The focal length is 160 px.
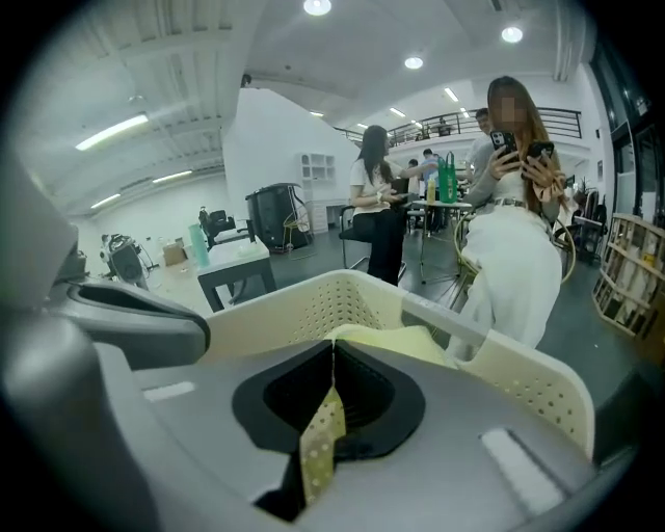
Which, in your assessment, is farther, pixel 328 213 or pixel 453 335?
pixel 328 213

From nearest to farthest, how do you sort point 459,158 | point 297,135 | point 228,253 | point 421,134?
point 228,253 → point 297,135 → point 459,158 → point 421,134

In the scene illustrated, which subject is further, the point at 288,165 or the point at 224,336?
the point at 288,165

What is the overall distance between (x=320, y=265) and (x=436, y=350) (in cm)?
179.3

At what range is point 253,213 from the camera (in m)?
2.541

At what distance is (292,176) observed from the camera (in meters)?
3.178

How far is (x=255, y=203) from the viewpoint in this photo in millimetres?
2406

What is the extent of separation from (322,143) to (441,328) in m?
4.529

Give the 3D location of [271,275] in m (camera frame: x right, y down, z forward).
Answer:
(-0.366, 0.069, 0.872)

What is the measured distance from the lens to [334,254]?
2202mm

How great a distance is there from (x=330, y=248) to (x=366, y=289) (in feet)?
7.524

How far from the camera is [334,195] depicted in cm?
391.4

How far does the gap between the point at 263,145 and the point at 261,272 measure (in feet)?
10.654

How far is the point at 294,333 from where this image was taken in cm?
17.4

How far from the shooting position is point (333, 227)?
4.160 meters

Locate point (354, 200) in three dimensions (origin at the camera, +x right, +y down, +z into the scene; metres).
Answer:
(0.153, -0.491, 1.147)

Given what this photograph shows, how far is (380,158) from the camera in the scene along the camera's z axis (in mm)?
1008
